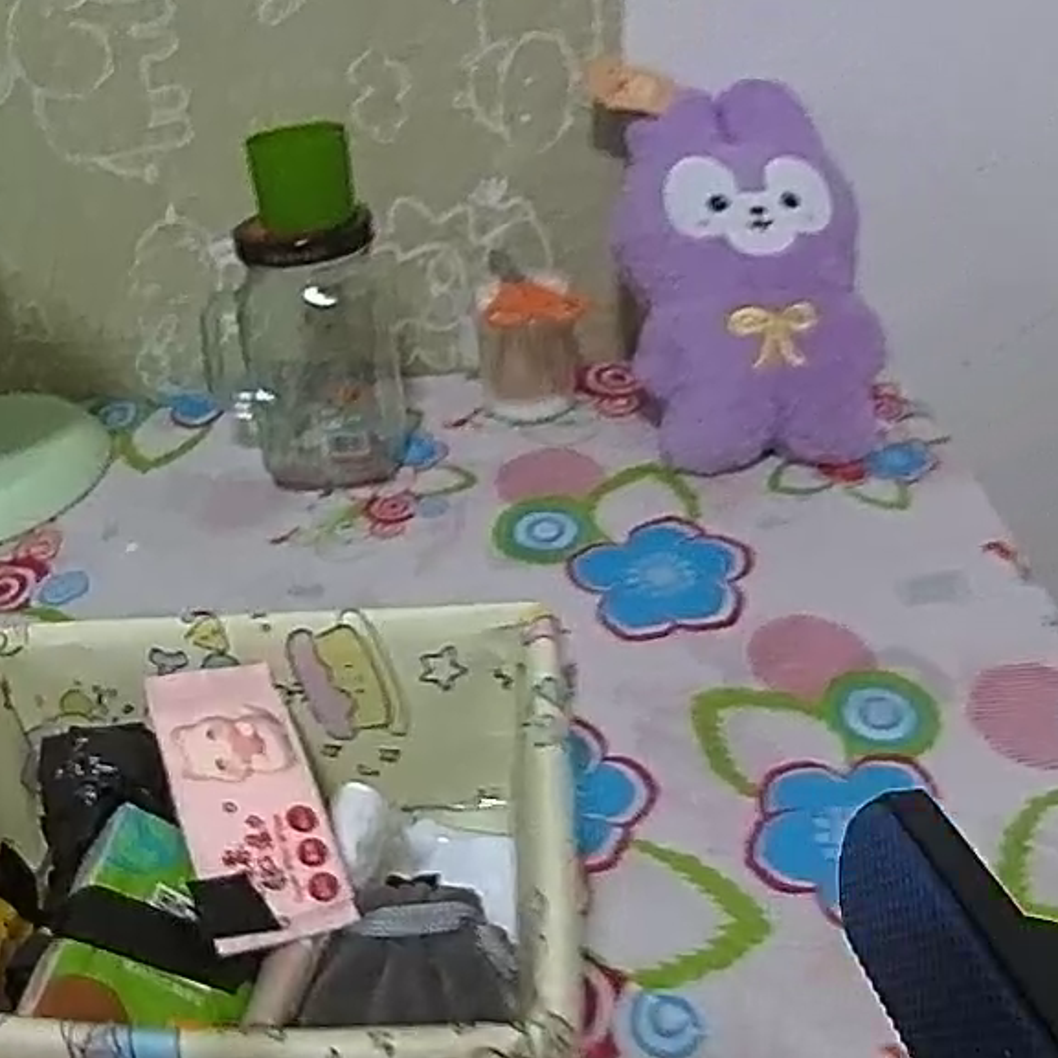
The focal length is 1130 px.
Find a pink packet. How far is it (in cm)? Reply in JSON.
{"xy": [252, 812], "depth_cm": 30.2}
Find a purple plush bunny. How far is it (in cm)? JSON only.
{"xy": [763, 348], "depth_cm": 54.7}
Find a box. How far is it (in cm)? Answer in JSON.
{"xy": [436, 704], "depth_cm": 34.8}
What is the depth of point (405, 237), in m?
0.684
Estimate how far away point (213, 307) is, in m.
0.714
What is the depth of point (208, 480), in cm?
63.2
